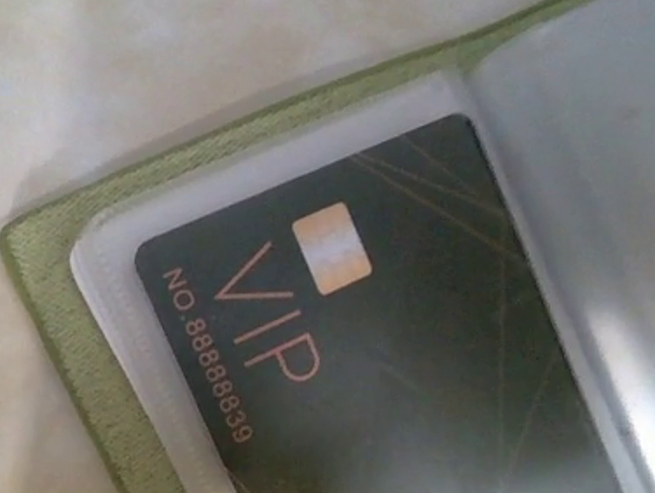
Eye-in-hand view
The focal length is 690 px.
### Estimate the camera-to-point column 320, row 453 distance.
Approximately 3.7 inches.

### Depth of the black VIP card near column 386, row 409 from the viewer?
The black VIP card near column 386, row 409 sits about 3.8 inches away.

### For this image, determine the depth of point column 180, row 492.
Its depth is about 3.6 inches.

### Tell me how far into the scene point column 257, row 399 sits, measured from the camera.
Close to 3.6 inches.

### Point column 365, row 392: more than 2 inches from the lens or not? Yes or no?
Yes.

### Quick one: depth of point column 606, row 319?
Estimated at 4.4 inches.

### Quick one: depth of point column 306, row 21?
4.5 inches, roughly.

